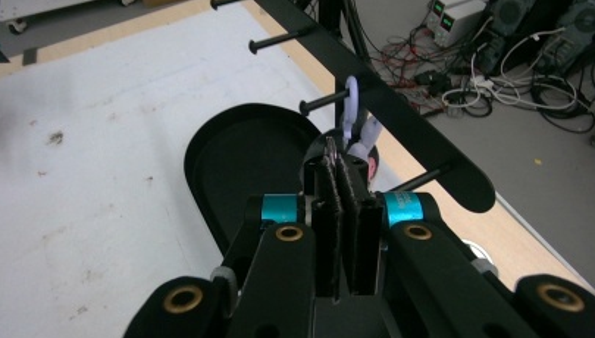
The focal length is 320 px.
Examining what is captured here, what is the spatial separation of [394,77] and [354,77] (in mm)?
1381

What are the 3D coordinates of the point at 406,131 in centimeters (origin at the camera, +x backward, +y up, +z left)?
(-16.5, 1.9, -5.6)

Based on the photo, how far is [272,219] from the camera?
3.34 inches

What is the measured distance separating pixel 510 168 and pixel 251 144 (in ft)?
3.754

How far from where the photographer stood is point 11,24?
5.276 feet

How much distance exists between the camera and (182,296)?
5.6 cm

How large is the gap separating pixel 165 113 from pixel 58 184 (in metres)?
0.150

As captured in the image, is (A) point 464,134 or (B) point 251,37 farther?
(A) point 464,134

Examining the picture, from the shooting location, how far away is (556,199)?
3.580 ft

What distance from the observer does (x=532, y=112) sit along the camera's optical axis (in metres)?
1.308

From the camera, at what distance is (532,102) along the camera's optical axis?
1332 mm

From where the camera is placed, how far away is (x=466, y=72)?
1412mm

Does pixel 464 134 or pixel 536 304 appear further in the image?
pixel 464 134

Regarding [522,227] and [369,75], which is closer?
[369,75]

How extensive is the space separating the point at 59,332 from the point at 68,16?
1.989 meters

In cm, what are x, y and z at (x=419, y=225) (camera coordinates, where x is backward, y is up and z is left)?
(-7.2, -1.3, -2.8)

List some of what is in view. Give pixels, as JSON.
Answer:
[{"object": "lilac ring", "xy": [351, 97]}]

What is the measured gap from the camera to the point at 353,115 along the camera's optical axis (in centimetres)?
18.0
